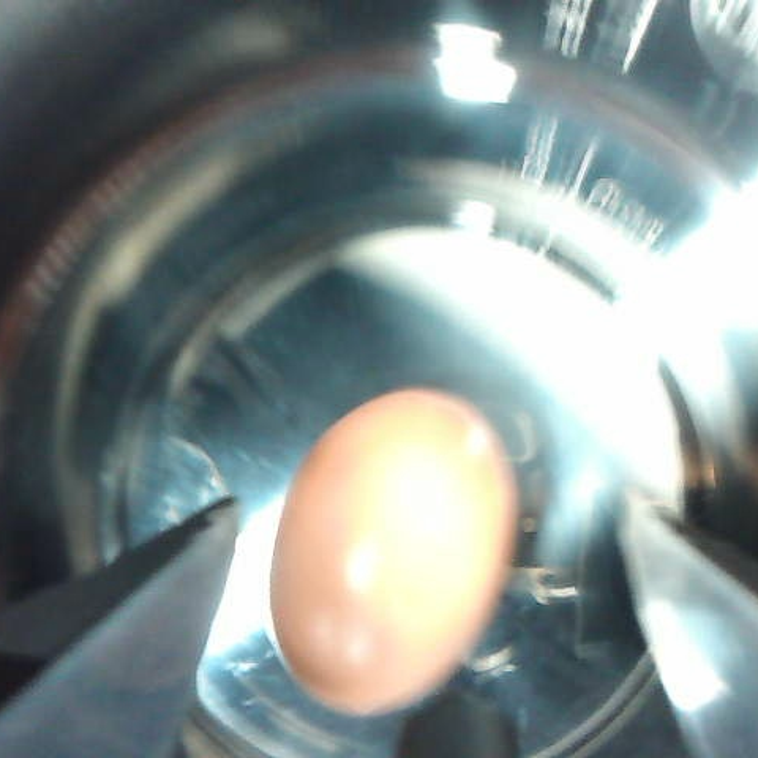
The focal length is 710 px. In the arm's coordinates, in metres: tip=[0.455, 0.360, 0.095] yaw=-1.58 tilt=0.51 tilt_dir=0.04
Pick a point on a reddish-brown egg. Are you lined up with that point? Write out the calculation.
Reddish-brown egg: pixel (397, 545)
Spot straight below the gripper: (447, 514)
Gap right in the image: about -0.008 m
Gap up in the image: about -0.005 m
Image right, in the arm's axes = (cos(yaw), sin(yaw)) = (cos(-1.58), sin(-1.58)) = (-0.009, -1.000)
Image up, in the arm's axes = (-sin(yaw), cos(yaw)) = (1.000, -0.009)
Move = gap right * image right + gap up * image up = -0.008 * (-0.009, -1.000) + (-0.005) * (1.000, -0.009) = (-0.005, 0.008) m
Goal = tip + move = (0.455, 0.360) + (-0.005, 0.008) = (0.450, 0.368) m
Distance to move = sqrt((-0.005)^2 + 0.008^2) = 0.009 m
Lined up (within 0.02 m)? 0.009 < 0.02, so yes
